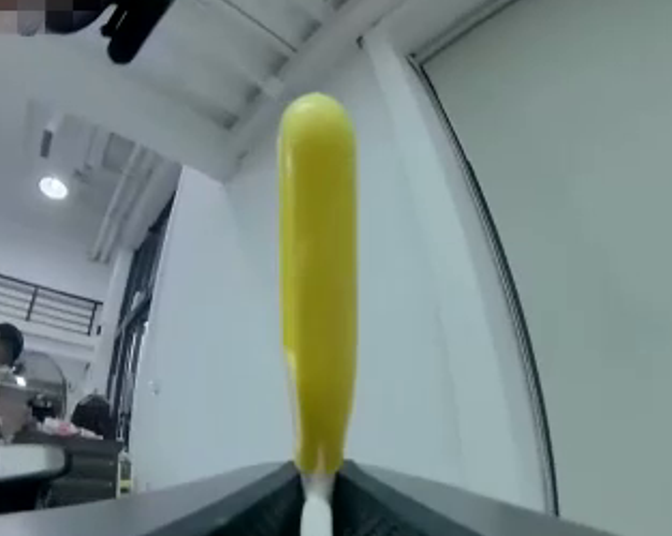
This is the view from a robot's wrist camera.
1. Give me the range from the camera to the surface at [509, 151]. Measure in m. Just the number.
0.864
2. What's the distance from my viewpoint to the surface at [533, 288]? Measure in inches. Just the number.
27.6
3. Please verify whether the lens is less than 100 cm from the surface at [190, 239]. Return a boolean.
false
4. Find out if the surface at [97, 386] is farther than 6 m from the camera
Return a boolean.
false
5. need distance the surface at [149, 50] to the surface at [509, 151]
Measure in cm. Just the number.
175.0
